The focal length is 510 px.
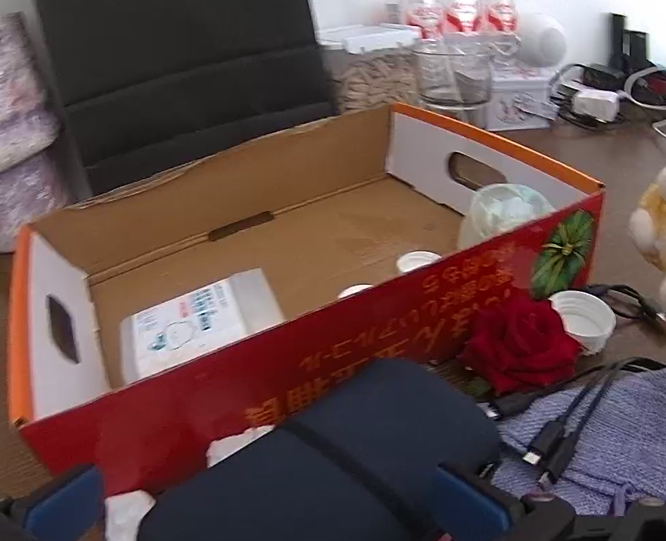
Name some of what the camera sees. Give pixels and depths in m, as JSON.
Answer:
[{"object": "dark navy pouch", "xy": [314, 485], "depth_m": 0.151}, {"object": "white packet", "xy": [197, 320], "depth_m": 0.249}, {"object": "white cap", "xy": [585, 320], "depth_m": 0.263}, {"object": "lilac knitted cloth", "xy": [623, 437], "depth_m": 0.195}, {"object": "red-and-orange cardboard box", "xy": [341, 327], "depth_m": 0.214}]

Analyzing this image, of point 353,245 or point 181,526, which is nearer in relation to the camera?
point 181,526

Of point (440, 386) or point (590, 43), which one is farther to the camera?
point (590, 43)

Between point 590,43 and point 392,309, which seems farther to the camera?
point 590,43

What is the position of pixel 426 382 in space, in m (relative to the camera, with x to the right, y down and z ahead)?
(0.038, 0.045, 0.203)

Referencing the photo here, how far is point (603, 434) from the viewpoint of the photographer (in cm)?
19.9

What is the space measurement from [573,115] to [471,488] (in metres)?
0.627

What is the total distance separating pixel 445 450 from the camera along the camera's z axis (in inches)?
6.82

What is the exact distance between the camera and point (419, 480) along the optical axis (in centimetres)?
16.0

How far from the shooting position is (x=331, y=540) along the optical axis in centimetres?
13.7

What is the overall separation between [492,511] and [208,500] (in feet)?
0.283

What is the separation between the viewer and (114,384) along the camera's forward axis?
0.275 metres

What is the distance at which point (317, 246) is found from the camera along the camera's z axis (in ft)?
1.264

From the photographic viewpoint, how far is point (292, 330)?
20.1cm

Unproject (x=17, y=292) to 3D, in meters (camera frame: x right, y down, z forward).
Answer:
(-0.173, 0.008, 0.245)

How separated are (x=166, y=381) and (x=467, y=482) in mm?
118

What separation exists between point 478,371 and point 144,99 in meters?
0.388

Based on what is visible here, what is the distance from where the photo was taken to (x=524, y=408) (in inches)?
8.46
